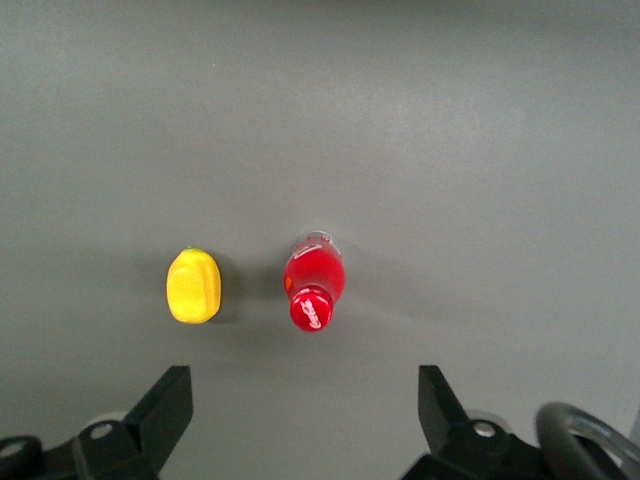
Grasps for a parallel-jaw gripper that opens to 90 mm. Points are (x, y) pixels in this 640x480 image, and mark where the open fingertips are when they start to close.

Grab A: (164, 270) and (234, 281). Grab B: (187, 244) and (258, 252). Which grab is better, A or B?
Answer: A

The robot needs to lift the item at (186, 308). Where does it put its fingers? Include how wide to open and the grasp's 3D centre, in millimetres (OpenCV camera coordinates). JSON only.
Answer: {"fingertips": [[160, 267], [237, 303]], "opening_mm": 89, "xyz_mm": [-132, 48, 406]}

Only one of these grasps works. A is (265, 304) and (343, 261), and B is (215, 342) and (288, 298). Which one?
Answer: A

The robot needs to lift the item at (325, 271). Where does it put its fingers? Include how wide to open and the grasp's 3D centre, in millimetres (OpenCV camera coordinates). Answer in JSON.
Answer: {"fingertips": [[276, 286], [348, 292]], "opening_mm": 49, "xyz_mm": [-8, 34, 264]}

